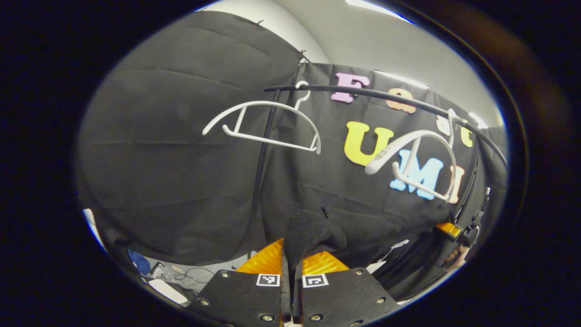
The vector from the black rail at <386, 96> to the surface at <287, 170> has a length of 87 cm.
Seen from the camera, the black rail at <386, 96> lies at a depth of 23 cm.
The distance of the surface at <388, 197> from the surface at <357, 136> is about 51 cm.
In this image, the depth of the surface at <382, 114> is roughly 84 cm.
